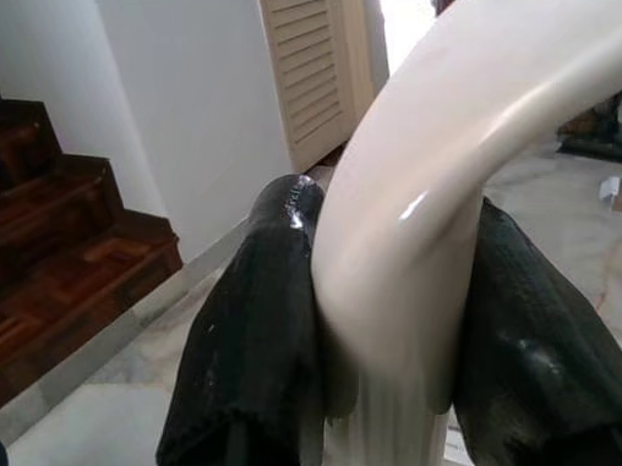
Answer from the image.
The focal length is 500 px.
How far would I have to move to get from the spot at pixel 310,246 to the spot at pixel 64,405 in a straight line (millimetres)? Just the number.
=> 1209
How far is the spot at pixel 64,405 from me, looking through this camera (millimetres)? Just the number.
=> 1087
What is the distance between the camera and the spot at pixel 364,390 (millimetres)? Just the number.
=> 67
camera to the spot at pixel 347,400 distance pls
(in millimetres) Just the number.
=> 68
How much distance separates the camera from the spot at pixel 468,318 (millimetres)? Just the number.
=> 64
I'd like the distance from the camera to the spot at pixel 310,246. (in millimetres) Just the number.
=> 64
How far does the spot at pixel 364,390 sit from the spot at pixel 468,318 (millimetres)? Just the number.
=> 17
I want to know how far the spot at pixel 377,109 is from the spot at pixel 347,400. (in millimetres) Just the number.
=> 39
